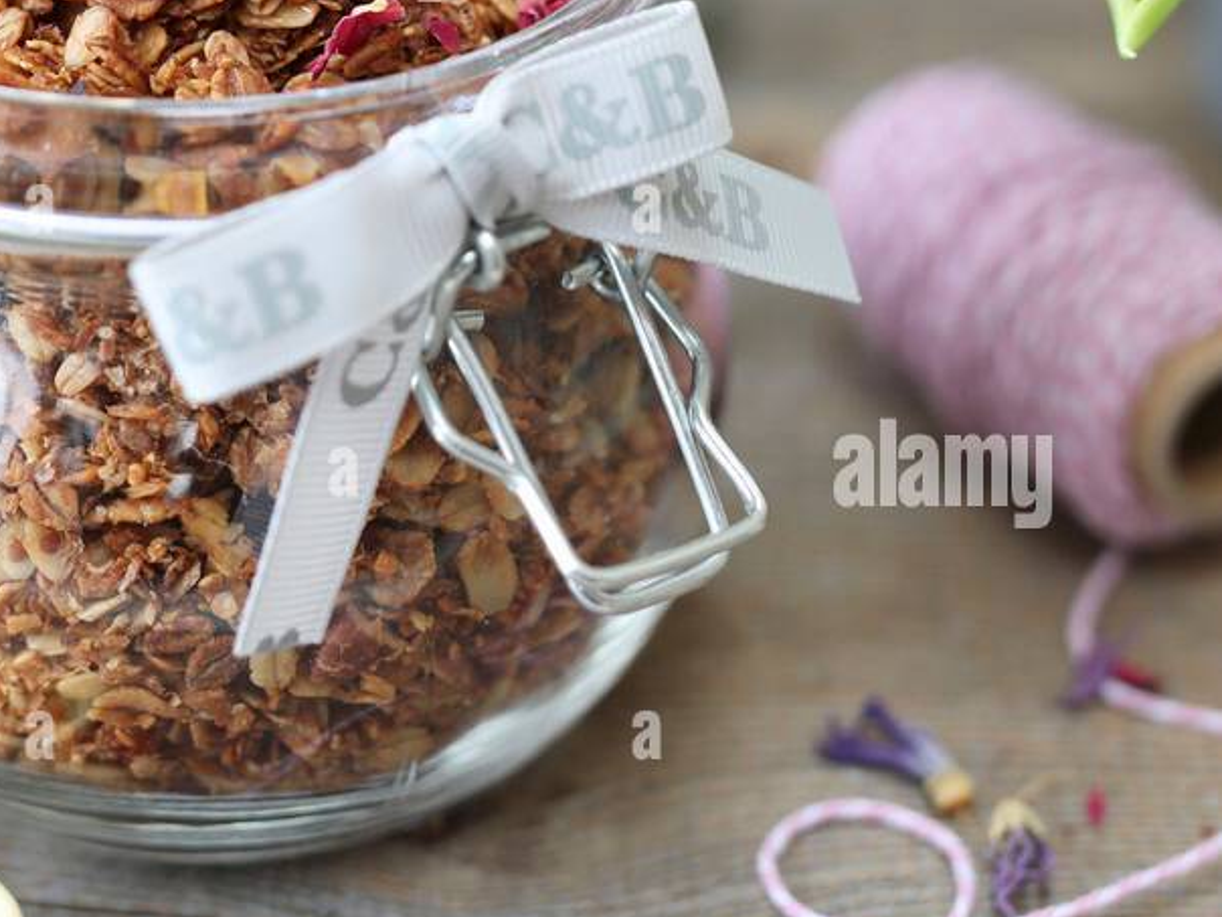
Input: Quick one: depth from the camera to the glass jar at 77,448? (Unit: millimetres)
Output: 462
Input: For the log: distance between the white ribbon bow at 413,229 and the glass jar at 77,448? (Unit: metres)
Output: 0.045
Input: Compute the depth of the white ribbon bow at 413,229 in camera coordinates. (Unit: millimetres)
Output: 455
